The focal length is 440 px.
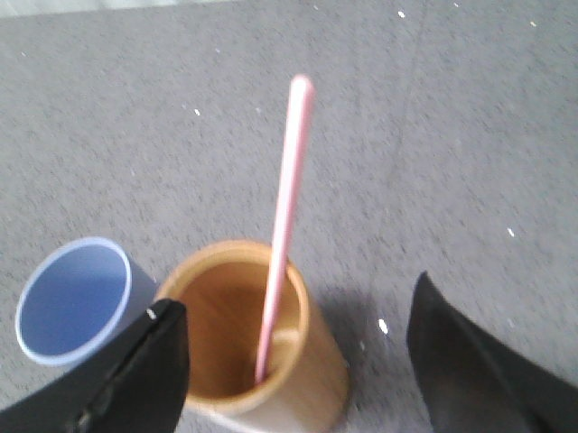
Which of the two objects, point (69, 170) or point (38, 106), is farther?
point (38, 106)

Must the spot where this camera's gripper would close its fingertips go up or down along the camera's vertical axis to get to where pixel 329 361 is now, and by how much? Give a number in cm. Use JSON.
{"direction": "down", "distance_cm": 5.2}

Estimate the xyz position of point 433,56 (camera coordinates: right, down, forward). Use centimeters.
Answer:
(15.3, -15.6, 46.5)

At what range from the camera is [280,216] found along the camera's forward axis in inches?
8.01

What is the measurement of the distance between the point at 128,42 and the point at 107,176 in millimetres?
247

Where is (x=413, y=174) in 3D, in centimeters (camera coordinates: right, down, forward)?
(11.1, -2.8, 39.0)

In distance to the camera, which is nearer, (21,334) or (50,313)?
(21,334)

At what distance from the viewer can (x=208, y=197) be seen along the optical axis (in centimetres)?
43.6

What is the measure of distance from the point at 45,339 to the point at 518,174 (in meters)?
0.367

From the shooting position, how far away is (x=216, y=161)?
461 millimetres

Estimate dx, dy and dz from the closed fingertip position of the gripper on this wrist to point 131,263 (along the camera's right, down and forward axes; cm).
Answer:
(-10.0, 0.4, 16.3)

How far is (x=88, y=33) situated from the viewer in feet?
2.223

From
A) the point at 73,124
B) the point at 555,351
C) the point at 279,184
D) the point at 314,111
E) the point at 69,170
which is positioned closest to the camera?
the point at 555,351

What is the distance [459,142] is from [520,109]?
0.206ft

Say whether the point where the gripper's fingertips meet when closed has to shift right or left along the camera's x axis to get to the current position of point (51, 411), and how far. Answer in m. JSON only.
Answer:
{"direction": "left", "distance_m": 0.038}

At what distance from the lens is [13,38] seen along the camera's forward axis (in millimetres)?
733

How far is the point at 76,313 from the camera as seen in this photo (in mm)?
314

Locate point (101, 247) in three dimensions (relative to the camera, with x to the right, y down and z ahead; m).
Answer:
(-0.121, 0.027, 0.294)

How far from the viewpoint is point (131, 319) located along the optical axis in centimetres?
26.6

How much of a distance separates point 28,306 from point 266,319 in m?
0.162

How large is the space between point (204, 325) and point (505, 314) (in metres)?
0.203

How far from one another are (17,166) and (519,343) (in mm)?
554

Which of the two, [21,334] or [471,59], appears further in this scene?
[471,59]

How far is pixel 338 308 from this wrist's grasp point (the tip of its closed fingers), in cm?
22.9

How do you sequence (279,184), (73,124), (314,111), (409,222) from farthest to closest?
(73,124) → (314,111) → (279,184) → (409,222)

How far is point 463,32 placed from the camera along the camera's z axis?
47.2 centimetres

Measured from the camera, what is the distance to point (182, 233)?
16.48 inches
